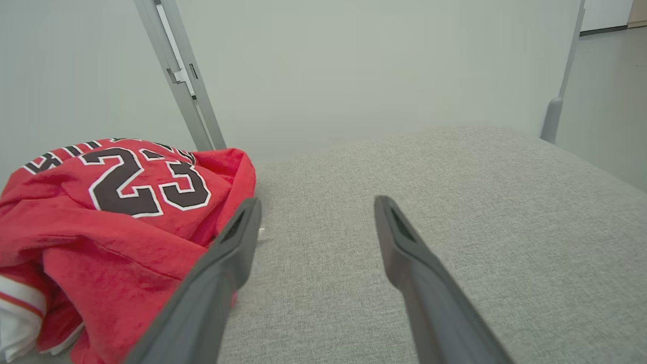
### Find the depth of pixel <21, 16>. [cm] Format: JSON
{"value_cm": 54.4}

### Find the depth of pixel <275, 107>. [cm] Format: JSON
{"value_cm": 72.3}

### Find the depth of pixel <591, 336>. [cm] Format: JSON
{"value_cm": 17.3}

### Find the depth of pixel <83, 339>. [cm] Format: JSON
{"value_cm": 19.3}

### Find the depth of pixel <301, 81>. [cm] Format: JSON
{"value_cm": 70.1}

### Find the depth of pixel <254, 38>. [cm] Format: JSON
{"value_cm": 63.9}

